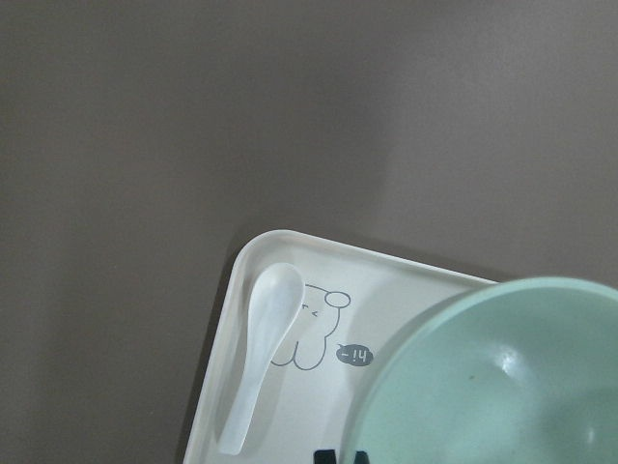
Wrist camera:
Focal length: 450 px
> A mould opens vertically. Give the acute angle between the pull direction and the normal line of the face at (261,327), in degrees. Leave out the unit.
8
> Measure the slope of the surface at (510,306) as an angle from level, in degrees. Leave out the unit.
23
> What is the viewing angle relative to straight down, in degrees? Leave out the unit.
9
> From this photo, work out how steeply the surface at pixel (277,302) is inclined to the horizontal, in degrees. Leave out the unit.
17
